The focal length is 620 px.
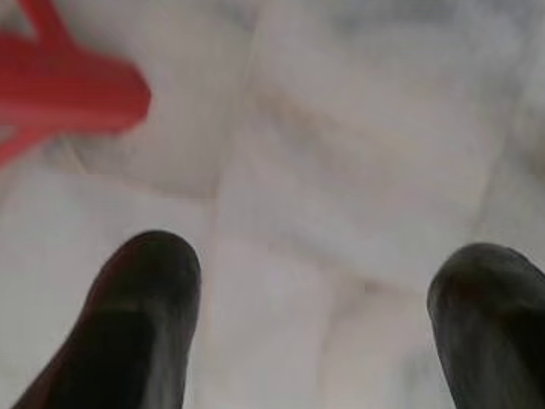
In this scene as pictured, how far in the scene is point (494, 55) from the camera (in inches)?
23.04

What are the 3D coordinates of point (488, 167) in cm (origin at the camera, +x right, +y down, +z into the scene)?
(21.0, -3.6, 59.6)

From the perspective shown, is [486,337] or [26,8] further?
[26,8]

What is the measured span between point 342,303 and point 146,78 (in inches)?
12.84

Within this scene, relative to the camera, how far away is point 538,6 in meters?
0.571

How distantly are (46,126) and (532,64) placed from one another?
0.457 m

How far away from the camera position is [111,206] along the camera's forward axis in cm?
70.6

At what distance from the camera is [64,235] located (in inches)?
28.72

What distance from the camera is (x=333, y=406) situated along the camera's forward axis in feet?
2.157

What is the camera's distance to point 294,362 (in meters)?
0.665

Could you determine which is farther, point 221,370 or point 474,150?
point 221,370

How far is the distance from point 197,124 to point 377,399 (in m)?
0.354

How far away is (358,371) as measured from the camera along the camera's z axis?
2.118 feet

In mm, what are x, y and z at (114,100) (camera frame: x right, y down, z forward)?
(-161, -105, 625)

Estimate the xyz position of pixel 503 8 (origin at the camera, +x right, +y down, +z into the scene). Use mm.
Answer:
(216, -183, 579)

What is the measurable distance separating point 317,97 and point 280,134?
5.3 centimetres

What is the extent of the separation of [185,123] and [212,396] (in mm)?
313

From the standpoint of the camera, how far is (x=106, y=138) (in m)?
0.697

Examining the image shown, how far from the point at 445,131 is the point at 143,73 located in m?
0.329

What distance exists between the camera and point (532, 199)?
588 mm

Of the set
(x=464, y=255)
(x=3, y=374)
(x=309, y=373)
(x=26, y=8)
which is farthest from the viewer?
(x=3, y=374)

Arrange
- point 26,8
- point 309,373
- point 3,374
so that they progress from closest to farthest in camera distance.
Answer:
point 26,8 < point 309,373 < point 3,374

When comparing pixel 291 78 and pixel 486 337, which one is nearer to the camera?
pixel 486 337
